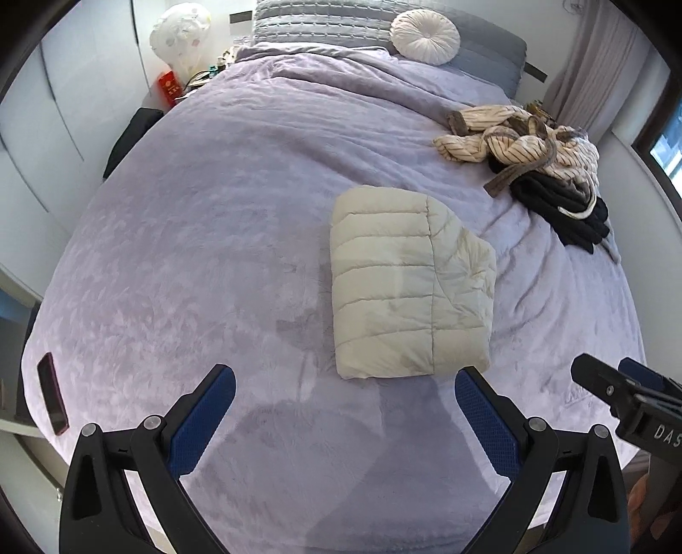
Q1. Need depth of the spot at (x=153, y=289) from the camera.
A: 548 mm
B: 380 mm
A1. B: 380 mm

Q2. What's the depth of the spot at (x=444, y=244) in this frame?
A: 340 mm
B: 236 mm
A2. A: 340 mm

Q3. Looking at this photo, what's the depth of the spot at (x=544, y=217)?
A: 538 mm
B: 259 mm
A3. A: 538 mm

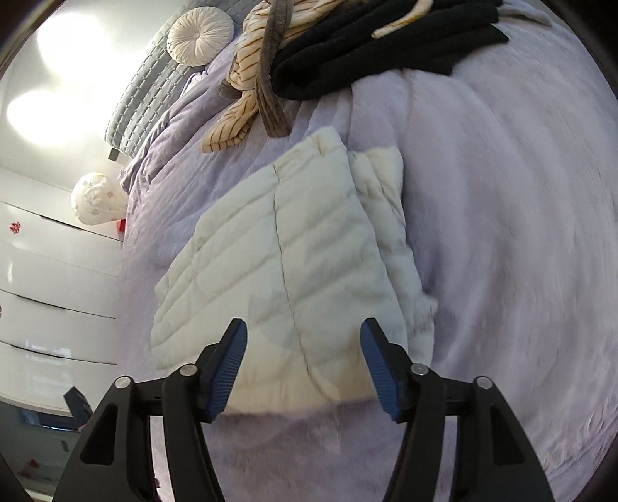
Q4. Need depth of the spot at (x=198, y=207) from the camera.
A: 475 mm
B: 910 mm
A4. A: 475 mm

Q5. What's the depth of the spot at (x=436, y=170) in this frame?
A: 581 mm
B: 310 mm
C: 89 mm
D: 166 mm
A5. D: 166 mm

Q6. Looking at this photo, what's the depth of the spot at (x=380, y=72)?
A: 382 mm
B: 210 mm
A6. B: 210 mm

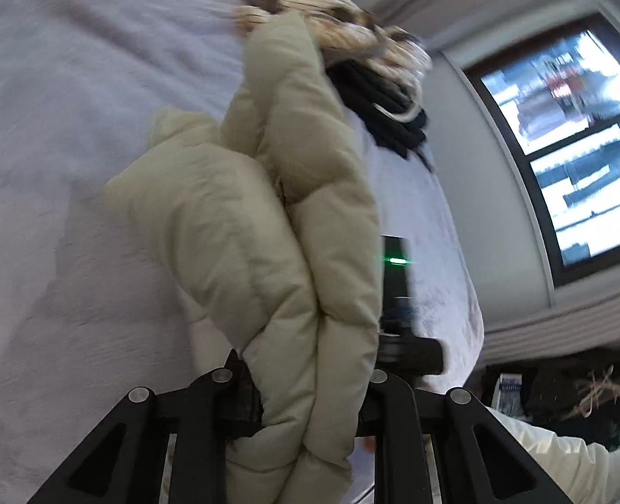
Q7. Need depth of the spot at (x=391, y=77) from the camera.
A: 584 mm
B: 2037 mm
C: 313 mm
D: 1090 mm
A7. A: 584 mm

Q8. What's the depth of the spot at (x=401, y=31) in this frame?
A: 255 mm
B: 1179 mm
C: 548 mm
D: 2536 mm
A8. C: 548 mm

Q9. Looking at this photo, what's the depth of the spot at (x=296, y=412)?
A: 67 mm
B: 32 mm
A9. A: 67 mm

